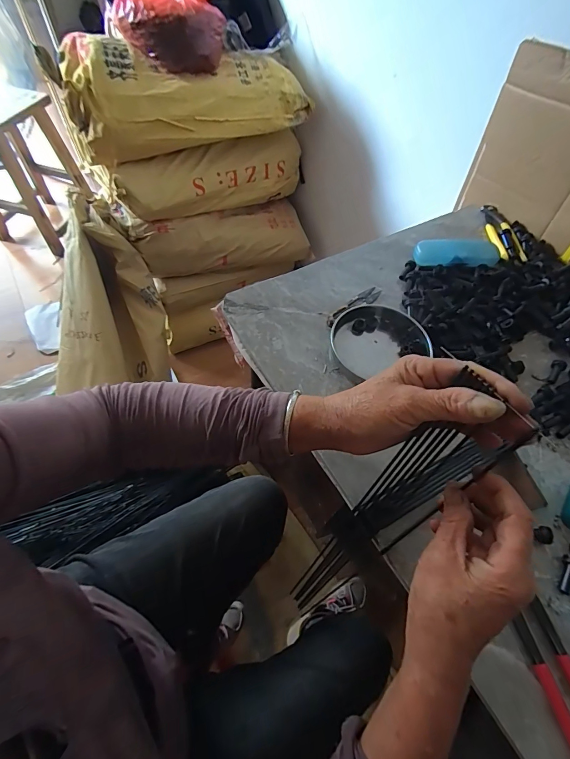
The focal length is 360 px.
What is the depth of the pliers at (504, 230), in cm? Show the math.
Opposite edges: (486, 205), (517, 262)
Physical span parallel to the image plane ~ 12.3 cm
Apparent span = sqrt((517 - 486)**2 + (262 - 205)**2) = 65 px
Depth = focal length * physical span / apparent span = 360 * 12.3 / 65 = 68.1 cm
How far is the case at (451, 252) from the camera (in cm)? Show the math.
Opposite edges: (412, 253), (498, 252)
Physical span parallel to the image plane ~ 14.9 cm
Apparent span = sqrt((498 - 412)**2 + (253 - 252)**2) = 86 px
Depth = focal length * physical span / apparent span = 360 * 14.9 / 86 = 62.4 cm
